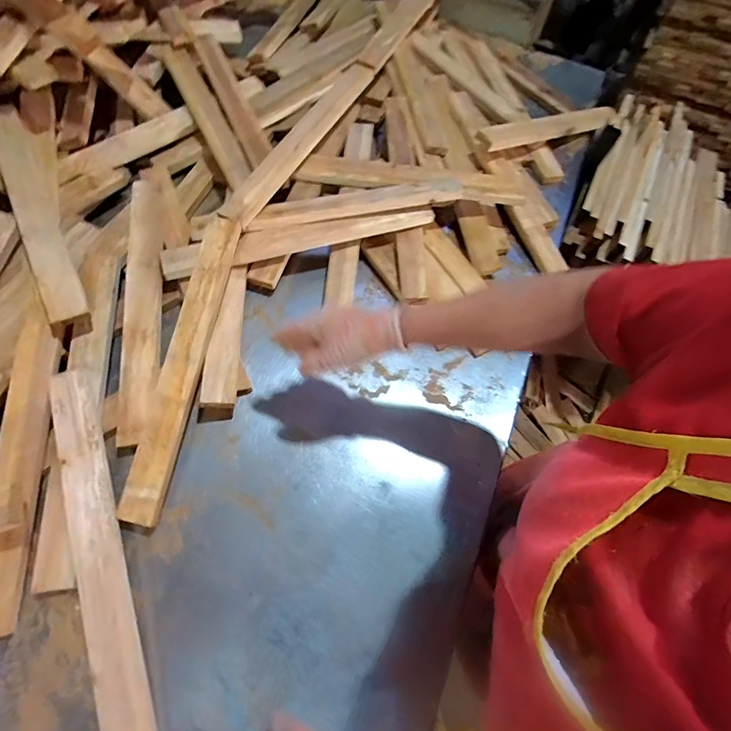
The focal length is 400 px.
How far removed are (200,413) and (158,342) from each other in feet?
0.44

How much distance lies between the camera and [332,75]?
97.8cm

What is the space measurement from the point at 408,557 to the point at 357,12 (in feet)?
4.72

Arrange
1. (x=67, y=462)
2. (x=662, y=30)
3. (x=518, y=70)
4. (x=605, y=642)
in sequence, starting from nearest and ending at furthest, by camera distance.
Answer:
(x=605, y=642) → (x=67, y=462) → (x=518, y=70) → (x=662, y=30)

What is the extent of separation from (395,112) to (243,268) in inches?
20.21

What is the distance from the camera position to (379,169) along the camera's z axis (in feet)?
2.65

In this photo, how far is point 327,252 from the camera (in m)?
0.78

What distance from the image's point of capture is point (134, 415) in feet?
1.92

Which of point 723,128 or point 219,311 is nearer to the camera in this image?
point 219,311

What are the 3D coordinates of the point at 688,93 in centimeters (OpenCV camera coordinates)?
(136.5, -115.1, 167.8)

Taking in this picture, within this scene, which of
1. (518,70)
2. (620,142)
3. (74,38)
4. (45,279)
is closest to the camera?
(45,279)

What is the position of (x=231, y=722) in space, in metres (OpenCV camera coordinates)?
(-0.161, 0.430, 0.478)

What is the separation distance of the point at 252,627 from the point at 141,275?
0.57m

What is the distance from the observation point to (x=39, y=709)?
1.550ft

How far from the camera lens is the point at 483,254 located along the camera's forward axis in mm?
799

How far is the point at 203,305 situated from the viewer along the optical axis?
617mm

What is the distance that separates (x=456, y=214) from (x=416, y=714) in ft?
2.82

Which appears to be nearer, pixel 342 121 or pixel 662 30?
pixel 342 121

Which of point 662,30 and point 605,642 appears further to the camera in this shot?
point 662,30

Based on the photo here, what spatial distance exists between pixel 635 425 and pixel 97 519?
0.61 metres

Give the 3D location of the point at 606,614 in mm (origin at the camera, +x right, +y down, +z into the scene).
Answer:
(134, 138, 220)

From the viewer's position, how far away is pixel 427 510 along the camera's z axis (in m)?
0.59

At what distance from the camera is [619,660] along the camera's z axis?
20.4cm
